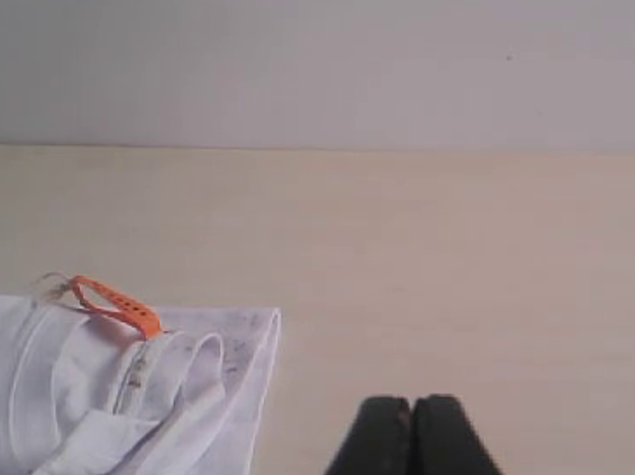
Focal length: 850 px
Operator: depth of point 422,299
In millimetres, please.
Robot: About 493 millimetres from the camera.
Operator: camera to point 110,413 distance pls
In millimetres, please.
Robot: About 406 millimetres.
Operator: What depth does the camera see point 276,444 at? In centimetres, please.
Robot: It's about 39.5 centimetres away.
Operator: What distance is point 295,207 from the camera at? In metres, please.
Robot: Maybe 0.599 metres.
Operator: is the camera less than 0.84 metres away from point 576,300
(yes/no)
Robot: yes
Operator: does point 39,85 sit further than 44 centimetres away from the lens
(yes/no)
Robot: yes
